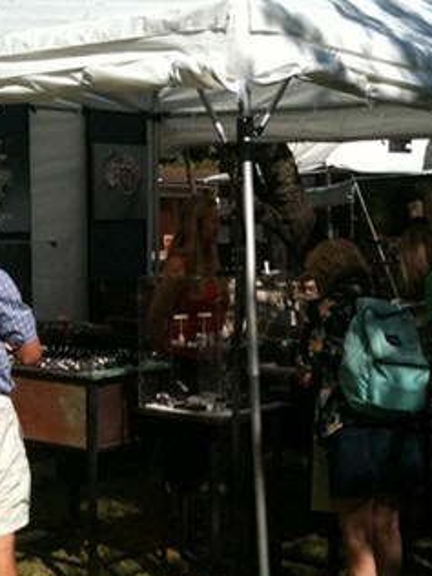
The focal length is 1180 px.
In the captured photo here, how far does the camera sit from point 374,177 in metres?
14.1

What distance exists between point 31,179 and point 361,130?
7.99 feet

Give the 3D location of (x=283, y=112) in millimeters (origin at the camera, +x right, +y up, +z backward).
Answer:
(467, 1217, -8249)

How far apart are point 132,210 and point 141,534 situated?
10.8 ft

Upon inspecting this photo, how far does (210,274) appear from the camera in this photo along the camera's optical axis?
5.62 metres

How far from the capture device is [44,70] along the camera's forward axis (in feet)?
15.7

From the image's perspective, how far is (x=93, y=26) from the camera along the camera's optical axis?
4.65 meters

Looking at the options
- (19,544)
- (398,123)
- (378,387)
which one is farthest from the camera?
(398,123)

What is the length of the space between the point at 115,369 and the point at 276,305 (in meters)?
0.82

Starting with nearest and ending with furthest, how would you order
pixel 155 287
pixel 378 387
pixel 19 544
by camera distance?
pixel 378 387, pixel 155 287, pixel 19 544

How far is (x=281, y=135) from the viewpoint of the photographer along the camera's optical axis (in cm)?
893

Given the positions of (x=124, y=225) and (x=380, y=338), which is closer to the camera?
(x=380, y=338)

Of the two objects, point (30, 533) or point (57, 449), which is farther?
point (30, 533)

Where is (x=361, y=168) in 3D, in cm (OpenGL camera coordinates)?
(153, 125, -1248)

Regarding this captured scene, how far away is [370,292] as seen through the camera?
4.92m

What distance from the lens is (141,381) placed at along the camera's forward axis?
5.37 meters

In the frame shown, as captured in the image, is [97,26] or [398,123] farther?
[398,123]

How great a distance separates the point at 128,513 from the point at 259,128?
10.4ft

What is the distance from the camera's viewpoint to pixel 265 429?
5235mm

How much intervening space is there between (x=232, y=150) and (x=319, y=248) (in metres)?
1.25

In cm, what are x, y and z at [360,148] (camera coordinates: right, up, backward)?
(153, 148, -1264)

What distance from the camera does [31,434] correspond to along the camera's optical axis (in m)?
5.62

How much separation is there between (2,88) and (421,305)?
7.42ft
